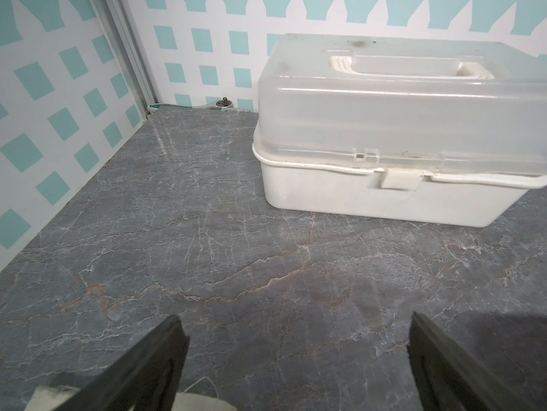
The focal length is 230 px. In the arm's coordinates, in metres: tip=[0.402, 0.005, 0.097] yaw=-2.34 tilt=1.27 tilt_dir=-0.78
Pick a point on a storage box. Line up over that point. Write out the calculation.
Storage box: pixel (404, 129)
Going straight down, the gripper lands at: (287, 377)
Gap right in the picture ≈ 0.086 m
Gap up in the picture ≈ 0.129 m
Picture right, in the arm's axes = (cos(yaw), sin(yaw)) = (cos(-2.34), sin(-2.34)) = (-0.696, -0.718)
Picture up, in the arm's axes = (-sin(yaw), cos(yaw)) = (0.718, -0.696)
Move = gap right × picture right + gap up × picture up = 0.086 × (-0.696, -0.718) + 0.129 × (0.718, -0.696) = (0.033, -0.152) m
Target = tip + move = (0.402, 0.005) + (0.033, -0.152) = (0.435, -0.147) m
Distance to move = √(0.033² + (-0.152)²) = 0.156 m
Lined up before moving (within 0.02 m)? 0.156 ≥ 0.02, so no
